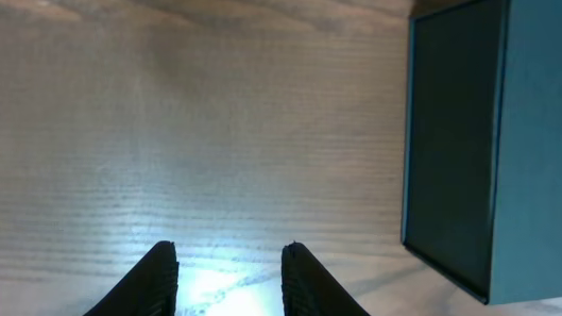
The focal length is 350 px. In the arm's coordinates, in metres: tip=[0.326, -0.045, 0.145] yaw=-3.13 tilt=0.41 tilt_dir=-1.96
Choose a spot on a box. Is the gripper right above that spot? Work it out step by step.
Box: at (486, 219)
Going straight down, the gripper lands at: (194, 167)
Gap right in the picture ≈ 0.163 m
Gap up in the picture ≈ -0.021 m
Picture right, in the arm's axes = (cos(yaw), sin(yaw)) = (cos(-3.13), sin(-3.13)) = (-1.000, -0.012)
Picture up, in the arm's axes = (-sin(yaw), cos(yaw)) = (0.012, -1.000)
Move = gap right × picture right + gap up × picture up = 0.163 × (-1.000, -0.012) + (-0.021) × (0.012, -1.000) = (-0.163, 0.019) m
New position = tip + move = (0.326, -0.045) + (-0.163, 0.019) = (0.163, -0.026) m
Distance to move = √((-0.163)² + 0.019²) = 0.164 m
Lined up (within 0.02 m)? 0.164 ≥ 0.02, so no
